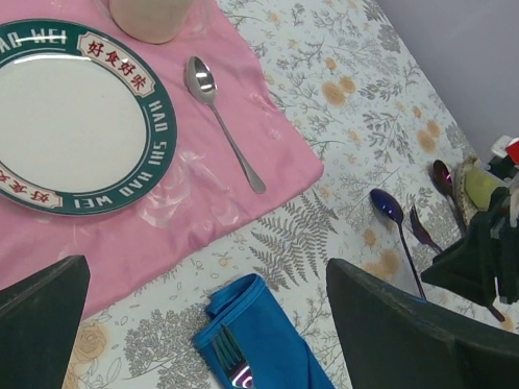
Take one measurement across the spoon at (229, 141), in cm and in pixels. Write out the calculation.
Actual span ≈ 16.1 cm
Edge pixels: (189, 59), (254, 190)
Span in pixels = √((254 - 189)² + (190 - 59)²) = 146 px
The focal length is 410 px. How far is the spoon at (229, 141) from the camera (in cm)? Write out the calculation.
Depth = focal length · actual span / span in pixels = 410 · 16.1 / 146 = 45.2 cm
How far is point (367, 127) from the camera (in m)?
0.578
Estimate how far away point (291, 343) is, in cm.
38.1
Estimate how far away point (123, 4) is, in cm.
41.6
